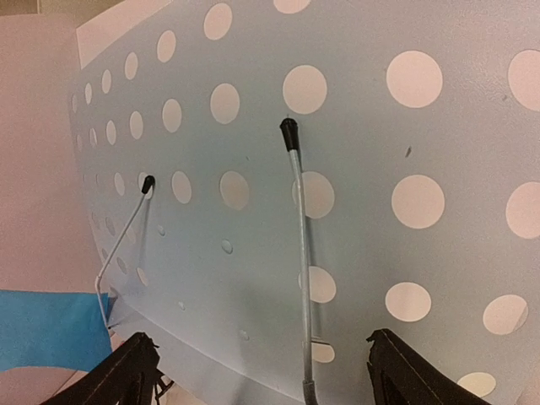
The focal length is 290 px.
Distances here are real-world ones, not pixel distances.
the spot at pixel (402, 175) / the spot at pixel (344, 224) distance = 3 centimetres.
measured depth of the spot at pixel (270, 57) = 11 centimetres.
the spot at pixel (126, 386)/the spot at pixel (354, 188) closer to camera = The spot at pixel (126, 386).
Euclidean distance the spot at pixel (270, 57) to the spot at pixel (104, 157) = 18 centimetres.
